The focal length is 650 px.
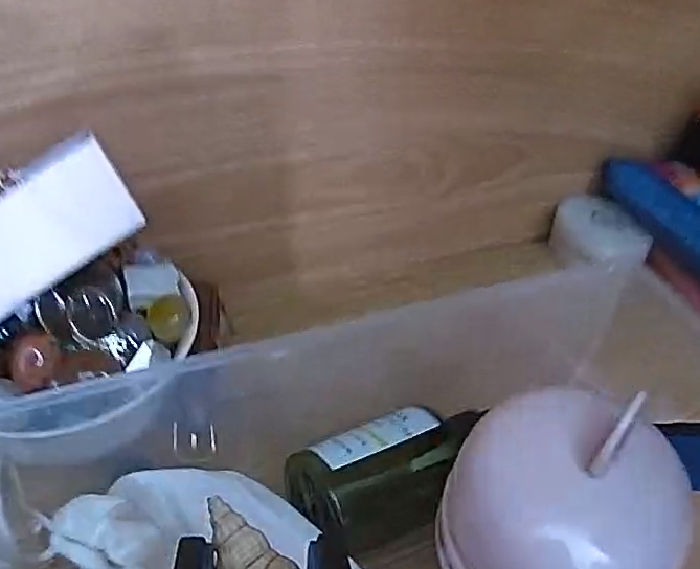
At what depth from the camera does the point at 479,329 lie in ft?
0.756

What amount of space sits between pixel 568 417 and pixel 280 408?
4.00 inches

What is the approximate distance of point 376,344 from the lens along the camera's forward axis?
0.687 ft

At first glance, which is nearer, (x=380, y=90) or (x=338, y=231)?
(x=380, y=90)

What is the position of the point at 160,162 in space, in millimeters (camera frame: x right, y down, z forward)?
(-80, -55, 268)

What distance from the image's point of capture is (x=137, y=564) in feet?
0.440

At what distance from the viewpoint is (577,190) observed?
1.333 feet

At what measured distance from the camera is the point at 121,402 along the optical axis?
180mm

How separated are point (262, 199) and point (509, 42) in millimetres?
156

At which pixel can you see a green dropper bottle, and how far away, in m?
(371, 468), 0.197 m

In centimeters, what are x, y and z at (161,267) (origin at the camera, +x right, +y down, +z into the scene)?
(-7.2, -0.8, 24.2)

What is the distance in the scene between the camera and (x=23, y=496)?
0.158 meters

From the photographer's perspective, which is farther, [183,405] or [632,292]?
[632,292]

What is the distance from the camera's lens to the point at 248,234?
30.9 cm

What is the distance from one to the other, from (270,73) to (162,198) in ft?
0.239

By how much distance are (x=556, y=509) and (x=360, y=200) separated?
230 millimetres

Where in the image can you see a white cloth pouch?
(152, 530)

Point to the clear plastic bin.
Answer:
[371, 358]

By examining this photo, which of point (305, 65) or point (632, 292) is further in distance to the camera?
point (305, 65)

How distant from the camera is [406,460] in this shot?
0.202 meters
